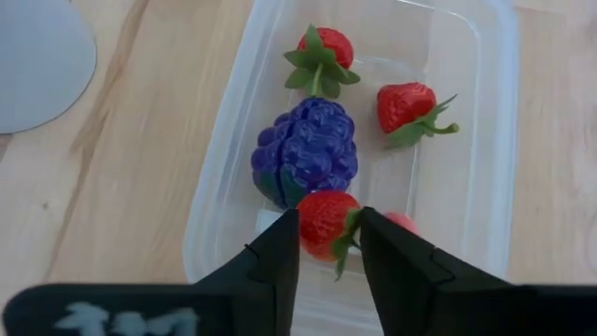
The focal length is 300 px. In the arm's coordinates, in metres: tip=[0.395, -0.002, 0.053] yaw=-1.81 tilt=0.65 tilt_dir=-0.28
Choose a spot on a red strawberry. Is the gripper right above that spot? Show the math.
Red strawberry: at (324, 206)
Where the gripper would land: (327, 221)
Offset right in the image ~ -0.002 m
Offset up in the image ~ 0.005 m
Image right, in the arm's axes = (cos(yaw), sin(yaw)) = (cos(-1.81), sin(-1.81)) = (-0.237, -0.972)
Image up, in the arm's axes = (-sin(yaw), cos(yaw)) = (0.972, -0.237)
Move = offset right * image right + offset up * image up = -0.002 * (-0.237, -0.972) + 0.005 * (0.972, -0.237) = (0.005, 0.001) m
Target = tip + move = (0.395, -0.002) + (0.005, 0.001) = (0.400, -0.001) m
Length of the move = sqrt(0.005**2 + 0.001**2) = 0.005 m
Lined up (within 0.02 m)? 0.005 < 0.02, so yes
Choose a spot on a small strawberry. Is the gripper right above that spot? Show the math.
Small strawberry: at (409, 110)
Where the gripper would land: (327, 221)
Offset right in the image ~ 0.048 m
Offset up in the image ~ 0.061 m
Image right, in the arm's axes = (cos(yaw), sin(yaw)) = (cos(-1.81), sin(-1.81)) = (-0.237, -0.972)
Image up, in the arm's axes = (-sin(yaw), cos(yaw)) = (0.972, -0.237)
Move = offset right * image right + offset up * image up = 0.048 * (-0.237, -0.972) + 0.061 * (0.972, -0.237) = (0.048, -0.061) m
Target = tip + move = (0.395, -0.002) + (0.048, -0.061) = (0.443, -0.063) m
Length of the move = sqrt(0.048**2 + (-0.061)**2) = 0.078 m
Lined up (within 0.02 m)? 0.078 >= 0.02, so no
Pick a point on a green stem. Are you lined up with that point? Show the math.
Green stem: at (315, 78)
Where the gripper would land: (327, 221)
Offset right in the image ~ -0.001 m
Offset up in the image ~ 0.079 m
Image right, in the arm's axes = (cos(yaw), sin(yaw)) = (cos(-1.81), sin(-1.81)) = (-0.237, -0.972)
Image up, in the arm's axes = (-sin(yaw), cos(yaw)) = (0.972, -0.237)
Move = offset right * image right + offset up * image up = -0.001 * (-0.237, -0.972) + 0.079 * (0.972, -0.237) = (0.077, -0.018) m
Target = tip + move = (0.395, -0.002) + (0.077, -0.018) = (0.472, -0.020) m
Length of the move = sqrt(0.077**2 + (-0.018)**2) = 0.079 m
Lined up (within 0.02 m)? 0.079 >= 0.02, so no
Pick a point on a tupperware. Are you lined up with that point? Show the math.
Tupperware: at (438, 42)
Where the gripper would land: (327, 221)
Offset right in the image ~ 0.085 m
Offset up in the image ~ 0.126 m
Image right, in the arm's axes = (cos(yaw), sin(yaw)) = (cos(-1.81), sin(-1.81)) = (-0.237, -0.972)
Image up, in the arm's axes = (-sin(yaw), cos(yaw)) = (0.972, -0.237)
Move = offset right * image right + offset up * image up = 0.085 * (-0.237, -0.972) + 0.126 * (0.972, -0.237) = (0.102, -0.112) m
Target = tip + move = (0.395, -0.002) + (0.102, -0.112) = (0.497, -0.114) m
Length of the move = sqrt(0.102**2 + (-0.112)**2) = 0.151 m
Lined up (within 0.02 m)? 0.151 >= 0.02, so no
